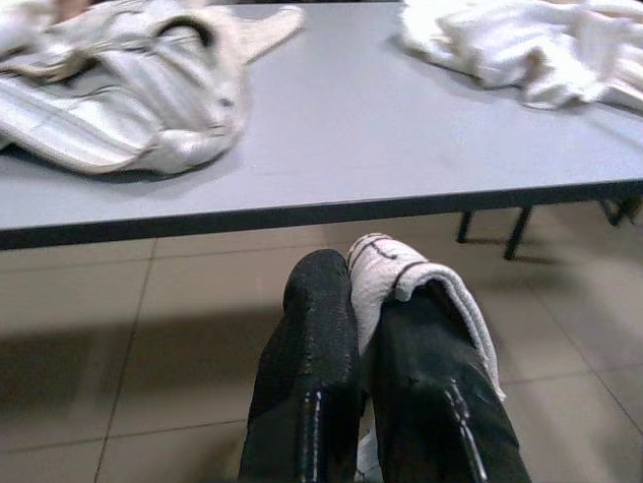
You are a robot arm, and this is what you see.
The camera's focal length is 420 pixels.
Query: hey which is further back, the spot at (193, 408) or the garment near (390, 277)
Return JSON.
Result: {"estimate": "spot at (193, 408)"}
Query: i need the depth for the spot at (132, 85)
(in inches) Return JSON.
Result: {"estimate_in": 11.9}
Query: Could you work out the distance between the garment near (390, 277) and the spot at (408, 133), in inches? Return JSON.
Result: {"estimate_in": 11.4}
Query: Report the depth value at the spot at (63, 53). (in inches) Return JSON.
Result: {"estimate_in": 14.6}
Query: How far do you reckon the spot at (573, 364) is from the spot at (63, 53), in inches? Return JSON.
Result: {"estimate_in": 45.6}
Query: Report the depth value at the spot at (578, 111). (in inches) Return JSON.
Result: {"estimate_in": 14.7}
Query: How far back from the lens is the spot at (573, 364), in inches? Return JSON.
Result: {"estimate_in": 39.3}
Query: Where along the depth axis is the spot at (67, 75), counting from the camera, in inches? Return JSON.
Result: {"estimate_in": 13.1}
